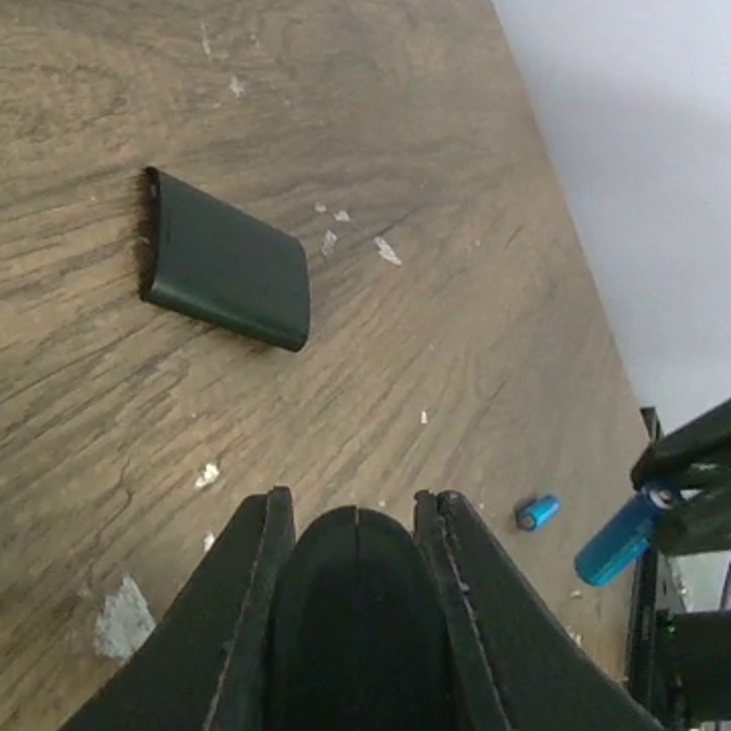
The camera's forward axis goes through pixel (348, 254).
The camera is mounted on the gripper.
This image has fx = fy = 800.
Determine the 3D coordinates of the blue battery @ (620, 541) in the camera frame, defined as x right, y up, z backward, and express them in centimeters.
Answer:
(6.5, -6.9, -18.9)
